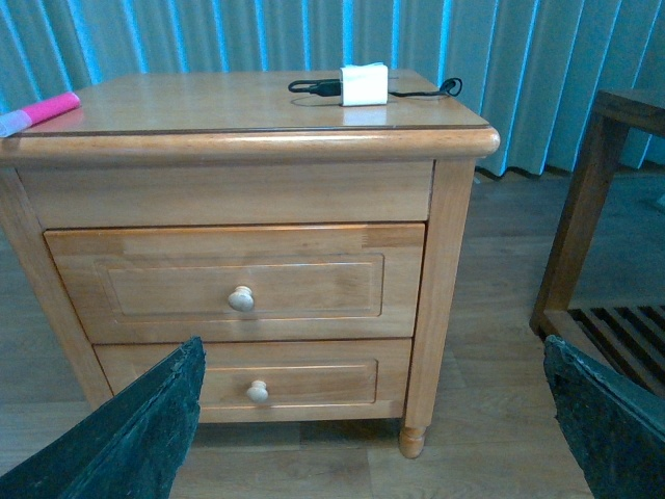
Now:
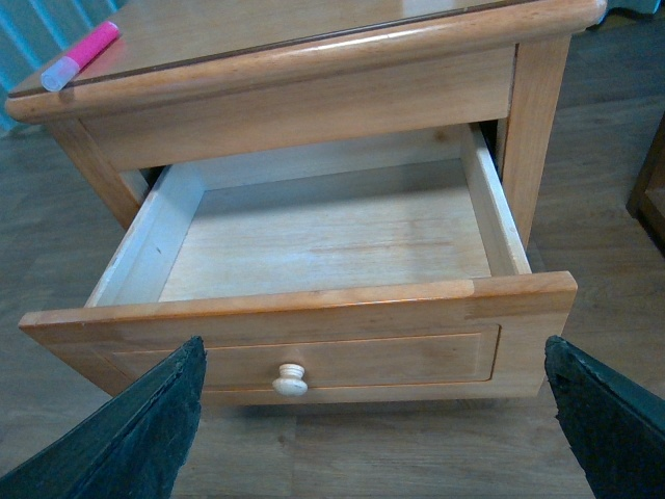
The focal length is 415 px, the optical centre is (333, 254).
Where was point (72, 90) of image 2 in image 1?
[18, 140]
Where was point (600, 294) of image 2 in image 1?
[510, 404]
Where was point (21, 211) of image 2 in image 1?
out of view
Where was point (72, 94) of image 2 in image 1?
[17, 143]
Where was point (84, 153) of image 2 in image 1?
[11, 204]
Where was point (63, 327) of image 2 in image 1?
out of view
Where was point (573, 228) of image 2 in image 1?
[485, 340]
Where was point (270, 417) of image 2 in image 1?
out of view
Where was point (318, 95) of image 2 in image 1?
[263, 179]
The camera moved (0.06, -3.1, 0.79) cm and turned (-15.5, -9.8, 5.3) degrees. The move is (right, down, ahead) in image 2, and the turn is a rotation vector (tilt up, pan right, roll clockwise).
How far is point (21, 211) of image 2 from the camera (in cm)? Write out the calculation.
In image 1: out of view, so can't triangulate
Depth ≈ 123.6 cm
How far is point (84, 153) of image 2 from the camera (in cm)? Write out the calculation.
In image 1: (11, 204)
Lens distortion: small
With the camera's turn undone = (11, 204) rotated by (15.5, 9.8, -5.3) degrees = (90, 122)
Parallax in y = 122 − 153 = -31 px
Pixels from centre = 122 − 254 = -132 px
Depth = (focal length × move down − pixels from centre × move ahead) ÷ parallax = (415 × (-3.1) − (-132) × 0.79) ÷ (-31) = (-1286.5 − (-104.28)) ÷ (-31) = -1182.22 ÷ (-31) = 38.1 cm
